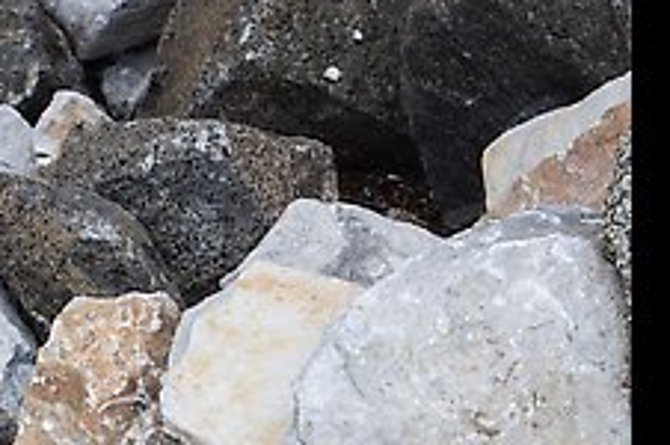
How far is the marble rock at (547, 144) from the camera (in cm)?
228.5
